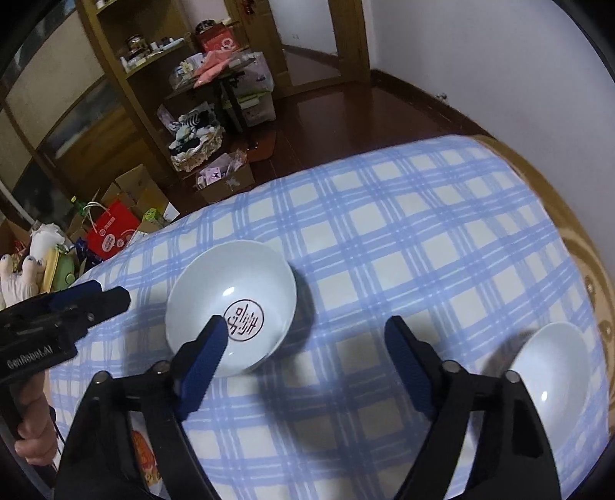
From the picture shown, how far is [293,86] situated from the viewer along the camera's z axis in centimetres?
142.8

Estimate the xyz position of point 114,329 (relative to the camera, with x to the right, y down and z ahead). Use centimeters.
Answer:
(-26.1, 10.0, 23.2)

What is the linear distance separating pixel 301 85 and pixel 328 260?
176.9 centimetres

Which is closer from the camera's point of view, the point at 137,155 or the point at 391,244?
the point at 391,244

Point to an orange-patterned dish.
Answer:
(142, 454)

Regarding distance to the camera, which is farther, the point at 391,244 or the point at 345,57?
the point at 345,57

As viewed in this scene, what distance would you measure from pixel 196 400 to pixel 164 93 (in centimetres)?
139.2

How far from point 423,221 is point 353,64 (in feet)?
6.125

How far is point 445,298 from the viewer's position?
0.171 metres

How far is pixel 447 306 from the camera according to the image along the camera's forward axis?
0.167 meters

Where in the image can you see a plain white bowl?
(554, 369)

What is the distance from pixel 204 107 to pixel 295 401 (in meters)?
1.379

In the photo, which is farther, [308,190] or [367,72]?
[367,72]

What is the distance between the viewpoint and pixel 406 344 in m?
0.087

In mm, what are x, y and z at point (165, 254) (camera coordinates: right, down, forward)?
(-182, -1, 267)

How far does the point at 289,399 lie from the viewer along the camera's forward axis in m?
0.160

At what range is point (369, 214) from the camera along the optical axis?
227mm

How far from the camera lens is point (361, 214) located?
229 mm

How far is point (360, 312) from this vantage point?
7.32 inches
